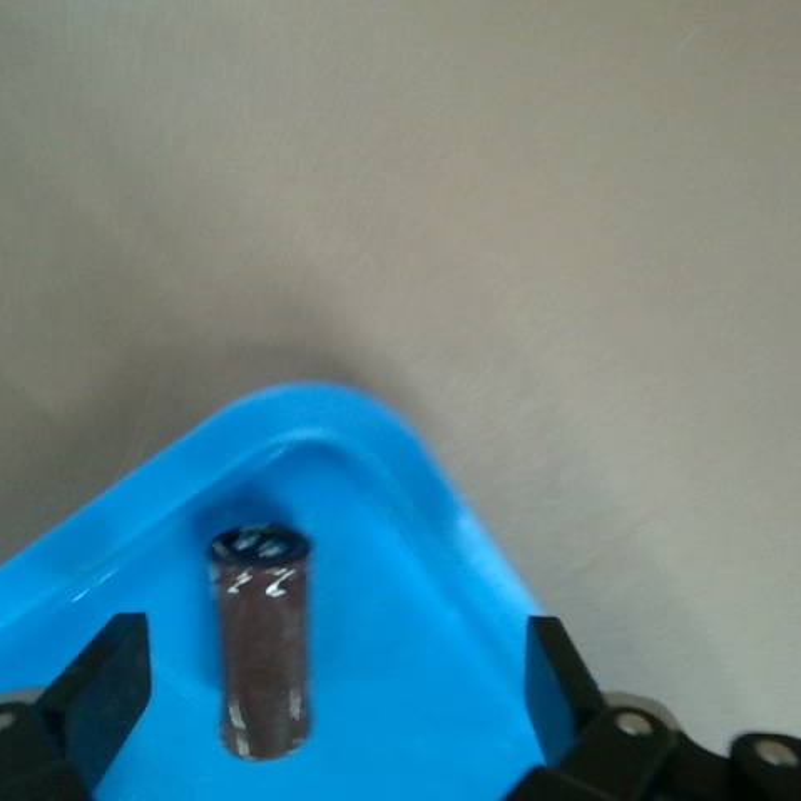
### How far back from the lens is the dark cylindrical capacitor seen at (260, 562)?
16.0 centimeters

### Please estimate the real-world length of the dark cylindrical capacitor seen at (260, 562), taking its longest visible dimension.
6.3 centimeters

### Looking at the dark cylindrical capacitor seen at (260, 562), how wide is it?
2.2 centimeters

